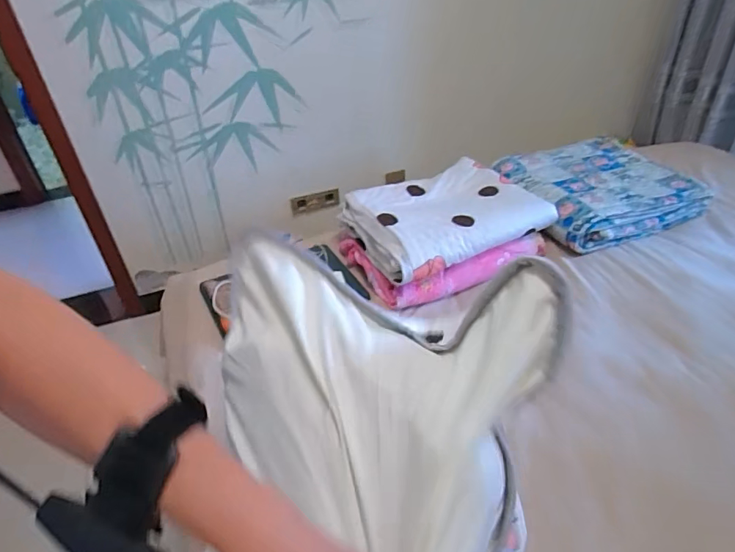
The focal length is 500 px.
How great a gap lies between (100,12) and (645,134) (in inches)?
80.84

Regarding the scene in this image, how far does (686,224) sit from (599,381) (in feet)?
2.120

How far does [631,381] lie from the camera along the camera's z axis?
917 mm

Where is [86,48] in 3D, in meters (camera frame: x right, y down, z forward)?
(-0.833, -0.672, 1.467)

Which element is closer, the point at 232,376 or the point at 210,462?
the point at 210,462

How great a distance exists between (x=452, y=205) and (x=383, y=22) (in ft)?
2.993

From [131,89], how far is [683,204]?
1611 millimetres

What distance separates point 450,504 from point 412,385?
0.316 ft

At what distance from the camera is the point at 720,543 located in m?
0.682

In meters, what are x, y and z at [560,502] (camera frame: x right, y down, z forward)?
(0.281, 0.328, 0.719)

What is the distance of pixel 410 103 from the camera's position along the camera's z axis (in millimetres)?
2055

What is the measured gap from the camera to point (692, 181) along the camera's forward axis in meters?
1.256

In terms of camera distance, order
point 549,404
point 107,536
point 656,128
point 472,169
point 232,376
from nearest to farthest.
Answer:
point 107,536 < point 232,376 < point 549,404 < point 472,169 < point 656,128

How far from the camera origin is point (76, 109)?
157.8cm

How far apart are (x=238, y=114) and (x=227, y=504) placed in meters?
1.648

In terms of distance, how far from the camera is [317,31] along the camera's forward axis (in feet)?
5.359

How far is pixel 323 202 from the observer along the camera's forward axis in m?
2.005

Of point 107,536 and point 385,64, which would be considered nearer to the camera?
point 107,536

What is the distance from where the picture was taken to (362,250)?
1185 mm

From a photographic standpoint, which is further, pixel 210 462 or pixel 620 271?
pixel 620 271

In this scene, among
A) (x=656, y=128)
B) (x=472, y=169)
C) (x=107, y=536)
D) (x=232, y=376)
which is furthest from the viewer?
(x=656, y=128)

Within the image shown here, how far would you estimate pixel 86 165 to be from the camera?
169.1cm

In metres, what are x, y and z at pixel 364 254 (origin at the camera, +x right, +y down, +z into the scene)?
(-0.008, -0.051, 1.174)
